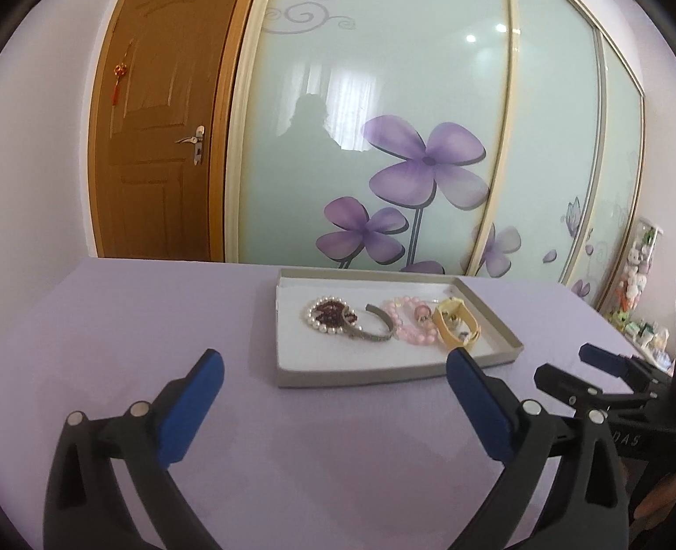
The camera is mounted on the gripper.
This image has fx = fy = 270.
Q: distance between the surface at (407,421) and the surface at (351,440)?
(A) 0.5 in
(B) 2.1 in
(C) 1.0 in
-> B
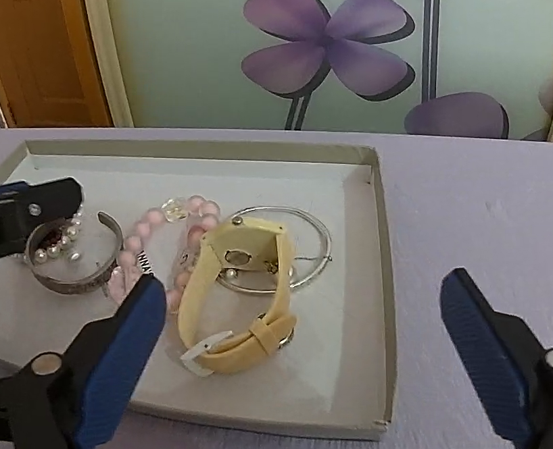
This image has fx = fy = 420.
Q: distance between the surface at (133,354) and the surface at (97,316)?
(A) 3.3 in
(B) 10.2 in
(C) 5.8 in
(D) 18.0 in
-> C
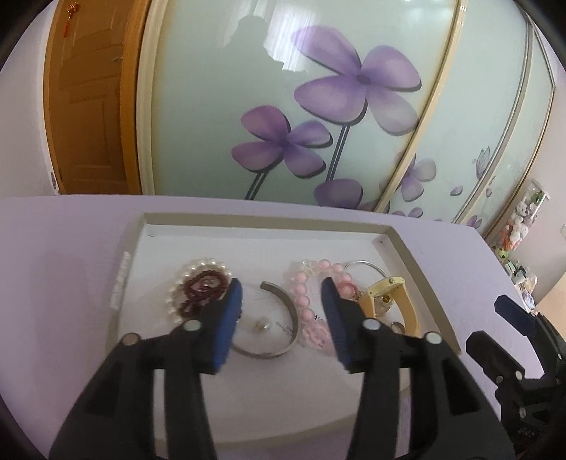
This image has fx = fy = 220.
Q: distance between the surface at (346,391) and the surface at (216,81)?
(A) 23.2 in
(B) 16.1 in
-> A
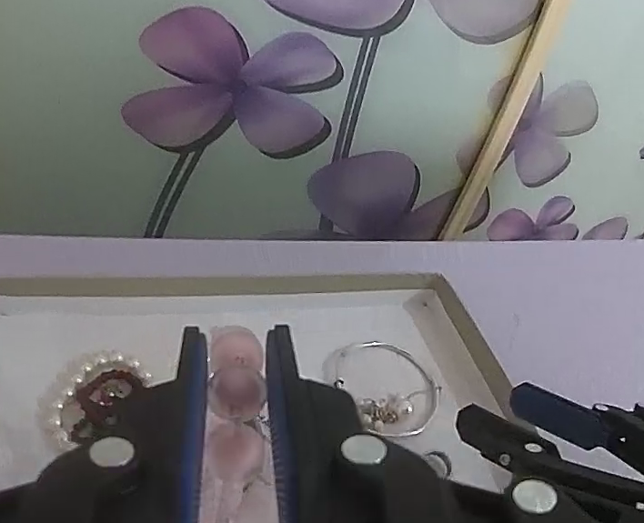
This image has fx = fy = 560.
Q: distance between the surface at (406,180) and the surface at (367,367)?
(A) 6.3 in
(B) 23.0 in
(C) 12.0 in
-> B
